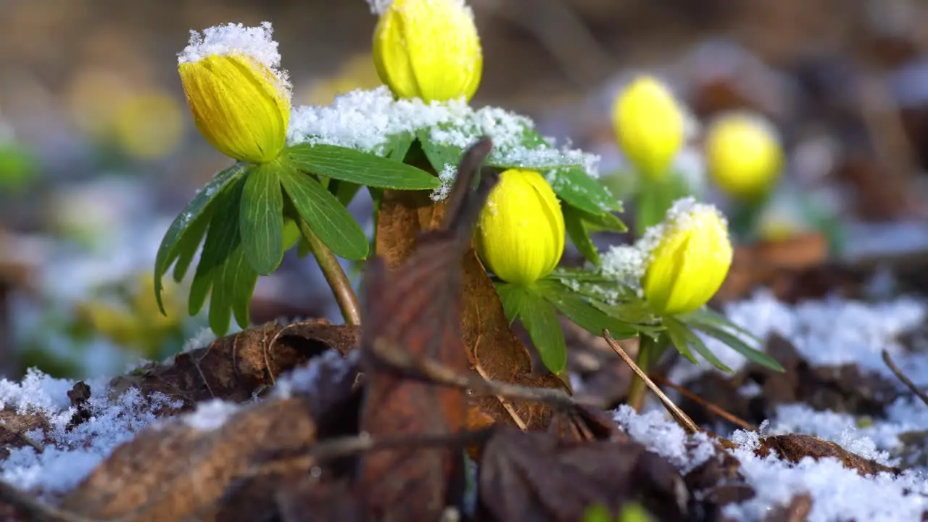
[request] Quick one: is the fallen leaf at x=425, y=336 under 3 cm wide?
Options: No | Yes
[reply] Yes
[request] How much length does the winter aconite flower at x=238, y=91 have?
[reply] 2.3 cm.
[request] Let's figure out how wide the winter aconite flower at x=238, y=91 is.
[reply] 1.6 cm.
